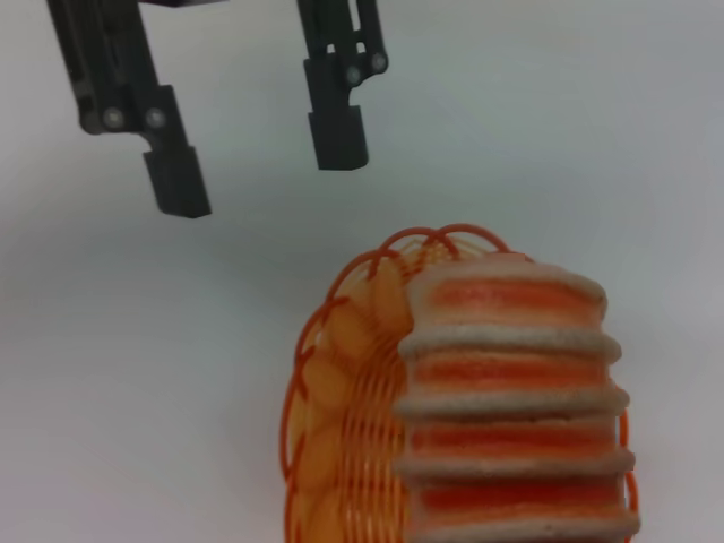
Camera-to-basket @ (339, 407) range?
272 mm
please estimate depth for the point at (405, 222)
333 mm
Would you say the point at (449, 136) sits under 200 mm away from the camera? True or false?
False
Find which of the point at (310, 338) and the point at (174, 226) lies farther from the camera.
The point at (174, 226)
